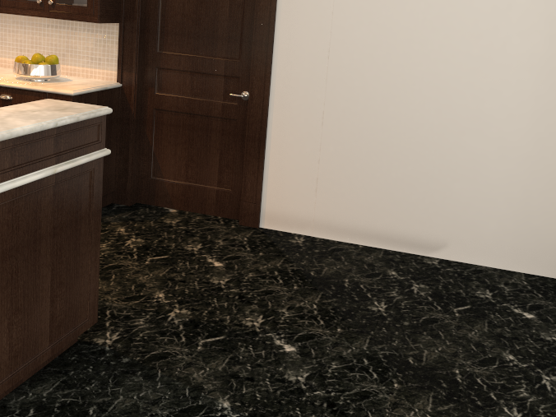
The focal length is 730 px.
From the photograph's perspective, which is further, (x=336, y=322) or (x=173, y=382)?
(x=336, y=322)

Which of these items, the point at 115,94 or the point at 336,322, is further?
the point at 115,94

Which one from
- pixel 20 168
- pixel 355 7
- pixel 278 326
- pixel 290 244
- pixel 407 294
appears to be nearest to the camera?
pixel 20 168

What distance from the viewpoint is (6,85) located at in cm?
481

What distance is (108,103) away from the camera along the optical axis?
516 centimetres

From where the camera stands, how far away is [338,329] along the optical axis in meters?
3.75

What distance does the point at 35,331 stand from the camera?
9.74 feet

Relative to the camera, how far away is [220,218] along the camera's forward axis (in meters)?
5.34

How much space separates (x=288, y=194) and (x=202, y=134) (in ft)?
2.56

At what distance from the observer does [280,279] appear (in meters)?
4.32

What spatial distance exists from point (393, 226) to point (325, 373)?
5.89 ft

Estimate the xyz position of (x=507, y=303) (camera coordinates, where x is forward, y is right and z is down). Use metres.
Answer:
(4.22, 1.32, 0.55)

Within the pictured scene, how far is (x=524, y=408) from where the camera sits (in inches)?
124

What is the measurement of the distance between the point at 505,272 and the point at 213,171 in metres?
2.14

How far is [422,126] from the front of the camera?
4677 millimetres

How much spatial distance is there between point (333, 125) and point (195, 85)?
1.07 metres

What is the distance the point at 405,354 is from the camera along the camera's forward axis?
355 centimetres

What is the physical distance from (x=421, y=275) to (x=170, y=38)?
2.41 meters

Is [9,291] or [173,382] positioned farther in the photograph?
[173,382]

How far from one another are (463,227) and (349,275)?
2.92ft

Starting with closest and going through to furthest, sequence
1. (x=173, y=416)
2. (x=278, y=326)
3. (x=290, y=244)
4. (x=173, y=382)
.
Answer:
1. (x=173, y=416)
2. (x=173, y=382)
3. (x=278, y=326)
4. (x=290, y=244)

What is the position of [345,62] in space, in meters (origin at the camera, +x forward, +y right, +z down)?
(4.72, 0.44, -0.97)

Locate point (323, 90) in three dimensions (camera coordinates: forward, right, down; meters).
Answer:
(4.82, 0.31, -0.79)
